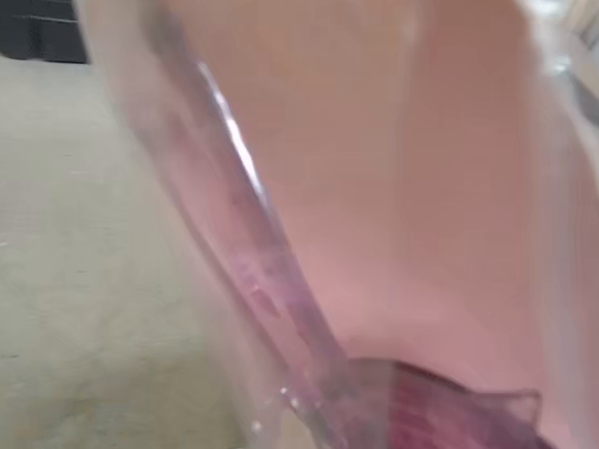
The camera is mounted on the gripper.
Camera distance of the spot at column 38, row 167? No need to be exact.
About 12 inches.
Which object, the spot at column 21, row 321 or the spot at column 72, row 125, has more distance to the camera?
The spot at column 72, row 125.
How do the spot at column 12, row 189 and the spot at column 30, row 374 compare, which is closer to the camera?
The spot at column 30, row 374.
What's the depth to the spot at column 107, row 359? No need to be exact.
About 10 inches.
How far does the camera sit from the spot at column 48, row 426? No need to be exact.
About 9 inches.
Please estimate how far the spot at column 48, row 426 lies from the spot at column 38, row 167. No need to be exact.
About 5 inches.
